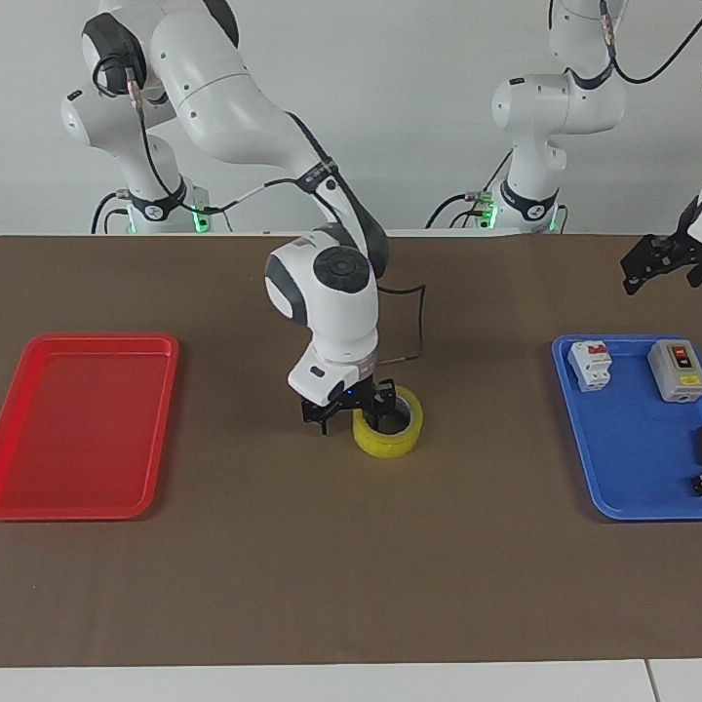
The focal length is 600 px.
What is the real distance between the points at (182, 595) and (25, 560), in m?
0.23
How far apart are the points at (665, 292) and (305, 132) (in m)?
0.79
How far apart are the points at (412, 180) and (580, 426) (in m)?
1.17
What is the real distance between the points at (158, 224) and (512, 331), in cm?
78.5
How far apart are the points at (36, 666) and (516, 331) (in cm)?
90.8
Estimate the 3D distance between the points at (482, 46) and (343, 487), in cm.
124.0
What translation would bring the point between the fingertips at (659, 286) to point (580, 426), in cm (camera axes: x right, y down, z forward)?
-3.6, 20.8, 17.6
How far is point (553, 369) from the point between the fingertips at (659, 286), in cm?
28.4
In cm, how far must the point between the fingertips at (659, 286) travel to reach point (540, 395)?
29.9
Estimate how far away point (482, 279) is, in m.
1.19
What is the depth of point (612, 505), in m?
0.90
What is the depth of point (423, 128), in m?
1.76
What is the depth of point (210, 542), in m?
0.87
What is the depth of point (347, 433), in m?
0.98
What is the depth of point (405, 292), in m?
1.16
